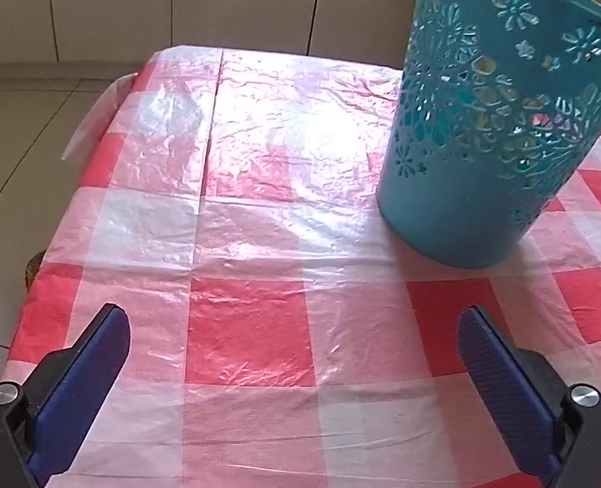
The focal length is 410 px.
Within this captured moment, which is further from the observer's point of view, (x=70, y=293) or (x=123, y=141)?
(x=123, y=141)

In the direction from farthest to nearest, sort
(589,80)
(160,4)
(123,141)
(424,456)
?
1. (160,4)
2. (123,141)
3. (424,456)
4. (589,80)

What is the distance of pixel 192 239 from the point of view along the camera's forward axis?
0.216 meters

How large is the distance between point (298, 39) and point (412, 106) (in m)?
0.934

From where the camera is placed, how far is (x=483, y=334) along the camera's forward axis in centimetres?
10.1

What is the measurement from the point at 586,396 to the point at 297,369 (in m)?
0.129

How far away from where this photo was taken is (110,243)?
20.3 cm

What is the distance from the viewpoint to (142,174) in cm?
24.0

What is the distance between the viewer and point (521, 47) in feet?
0.425

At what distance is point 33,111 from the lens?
0.950 meters

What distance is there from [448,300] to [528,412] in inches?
5.81

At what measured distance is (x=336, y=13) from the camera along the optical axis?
3.072ft

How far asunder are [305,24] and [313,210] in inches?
35.57

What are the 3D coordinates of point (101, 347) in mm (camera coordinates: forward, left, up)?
(95, 50, -28)

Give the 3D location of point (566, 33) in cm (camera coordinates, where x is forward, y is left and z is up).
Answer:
(11.5, -10.1, 7.5)

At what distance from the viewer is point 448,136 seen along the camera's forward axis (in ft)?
0.590

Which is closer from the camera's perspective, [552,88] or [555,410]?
[555,410]

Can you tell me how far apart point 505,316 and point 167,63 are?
1.097 feet

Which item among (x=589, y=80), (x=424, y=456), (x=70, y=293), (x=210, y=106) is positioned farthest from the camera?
(x=210, y=106)

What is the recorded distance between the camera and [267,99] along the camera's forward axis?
12.53 inches

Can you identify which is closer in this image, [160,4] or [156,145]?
[156,145]

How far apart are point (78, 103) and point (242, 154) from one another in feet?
3.276

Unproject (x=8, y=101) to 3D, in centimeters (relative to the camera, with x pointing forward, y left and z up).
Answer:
(96.0, 88.8, 40.3)
